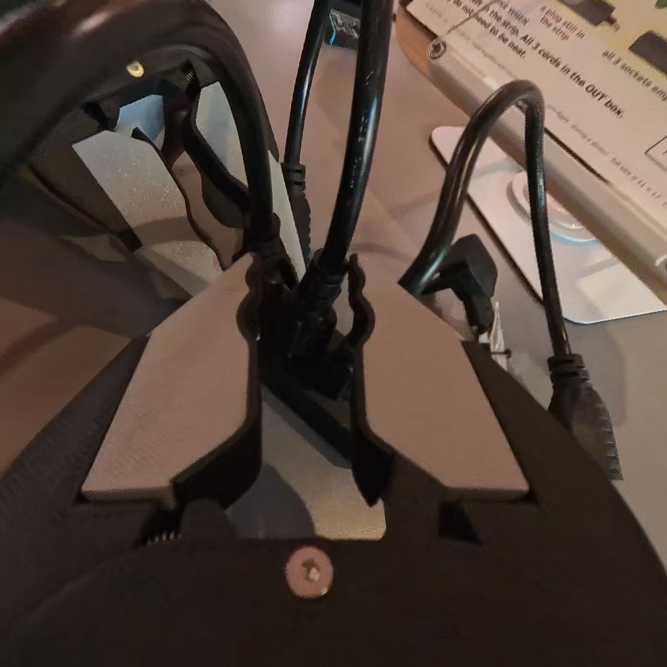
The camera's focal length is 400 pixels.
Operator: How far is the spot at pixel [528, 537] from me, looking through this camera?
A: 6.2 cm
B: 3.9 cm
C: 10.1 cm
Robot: A
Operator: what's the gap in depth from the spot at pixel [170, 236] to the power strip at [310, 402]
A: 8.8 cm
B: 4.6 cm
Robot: B
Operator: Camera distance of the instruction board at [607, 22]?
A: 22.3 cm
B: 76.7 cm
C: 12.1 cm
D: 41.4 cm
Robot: A
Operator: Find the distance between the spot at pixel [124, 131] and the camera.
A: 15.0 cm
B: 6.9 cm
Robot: A
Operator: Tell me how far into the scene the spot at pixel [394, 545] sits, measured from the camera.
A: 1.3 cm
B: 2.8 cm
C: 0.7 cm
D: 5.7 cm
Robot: D
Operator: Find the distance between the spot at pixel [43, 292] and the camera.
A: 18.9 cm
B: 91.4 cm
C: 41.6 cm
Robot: A
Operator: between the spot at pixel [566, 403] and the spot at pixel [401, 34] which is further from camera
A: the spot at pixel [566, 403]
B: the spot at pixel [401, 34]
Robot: B
